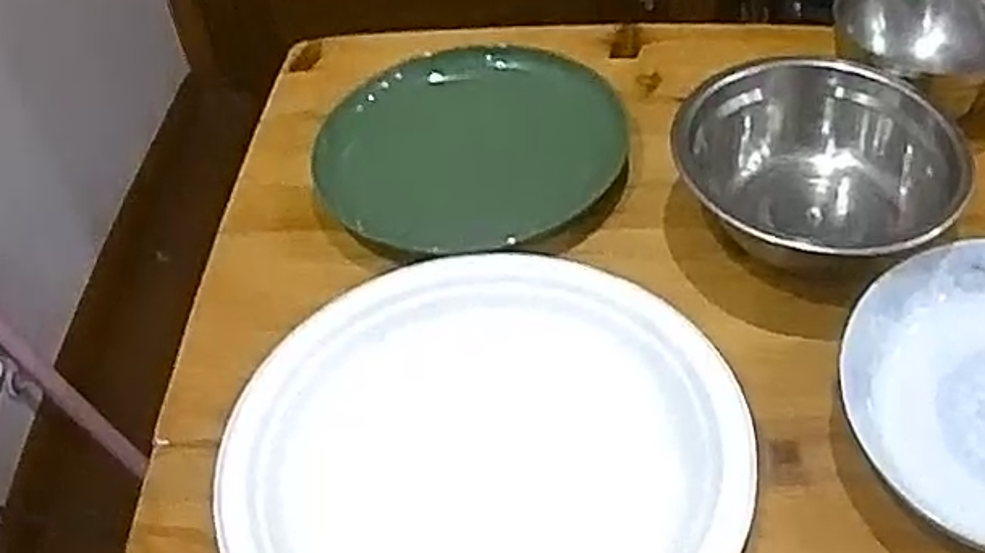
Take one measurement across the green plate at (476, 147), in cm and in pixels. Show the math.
Physical span ≈ 17.5 cm
Opposite edges: (312, 167), (626, 132)
Span in the image = √((626 − 312)² + (167 − 132)²) = 316 px
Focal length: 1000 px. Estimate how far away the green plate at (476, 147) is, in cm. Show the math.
Distance from the camera = focal length × physical span ÷ span in the image = 1000 × 17.5 ÷ 316 = 55.4 cm
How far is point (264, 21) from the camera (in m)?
1.583
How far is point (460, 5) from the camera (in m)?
1.585
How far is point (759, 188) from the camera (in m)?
0.524
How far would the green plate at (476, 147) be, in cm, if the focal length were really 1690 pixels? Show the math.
Distance from the camera = focal length × physical span ÷ span in the image = 1690 × 17.5 ÷ 316 = 93.6 cm
